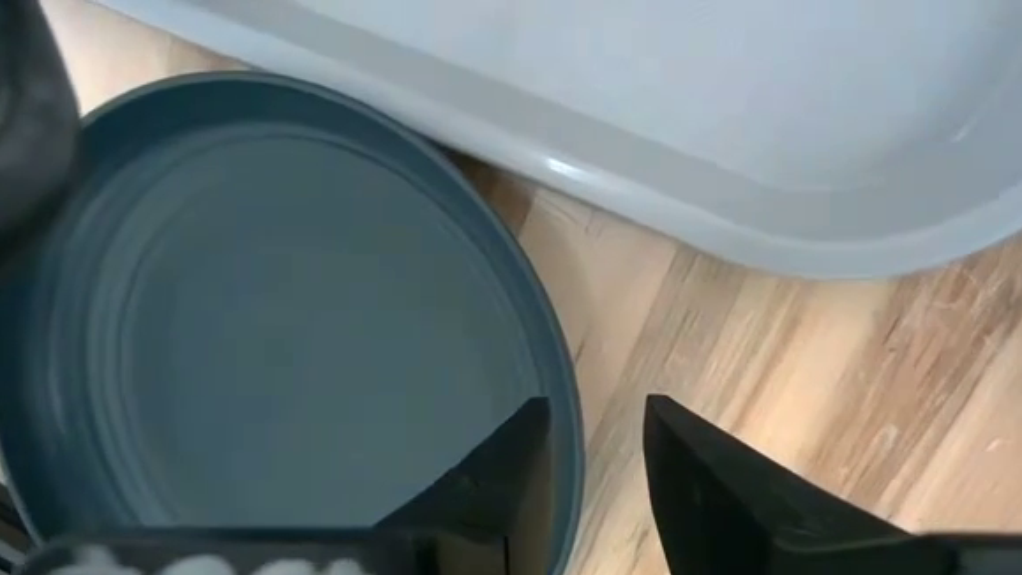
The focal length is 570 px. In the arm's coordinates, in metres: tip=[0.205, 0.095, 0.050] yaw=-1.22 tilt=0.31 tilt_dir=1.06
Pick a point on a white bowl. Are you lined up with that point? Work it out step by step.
White bowl: pixel (839, 138)
Going straight down, the gripper lands at: (628, 363)
Error right in the picture ≈ 0.053 m
Error up in the picture ≈ 0.061 m
Picture right, in the arm's axes = (cos(yaw), sin(yaw)) = (cos(-1.22), sin(-1.22)) = (0.344, -0.939)
Picture up, in the arm's axes = (-sin(yaw), cos(yaw)) = (0.939, 0.344)
Move = error right · picture right + error up · picture up = 0.053 · (0.344, -0.939) + 0.061 · (0.939, 0.344) = (0.076, -0.029) m
Goal = tip + move = (0.205, 0.095) + (0.076, -0.029) = (0.281, 0.066) m
Length of the move = √(0.076² + (-0.029)²) = 0.081 m
Lined up (within 0.02 m)? 0.081 ≥ 0.02, so no
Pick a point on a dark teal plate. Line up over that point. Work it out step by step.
Dark teal plate: pixel (274, 332)
Going straight down, the gripper lands at: (628, 363)
Error right in the picture ≈ -0.109 m
Error up in the picture ≈ 0.008 m
Picture right, in the arm's axes = (cos(yaw), sin(yaw)) = (cos(-1.22), sin(-1.22)) = (0.344, -0.939)
Picture up, in the arm's axes = (-sin(yaw), cos(yaw)) = (0.939, 0.344)
Move = error right · picture right + error up · picture up = -0.109 · (0.344, -0.939) + 0.008 · (0.939, 0.344) = (-0.030, 0.105) m
Goal = tip + move = (0.205, 0.095) + (-0.030, 0.105) = (0.175, 0.200) m
Length of the move = √((-0.030)² + 0.105²) = 0.109 m
Lined up already (within 0.02 m)? 0.109 ≥ 0.02, so no
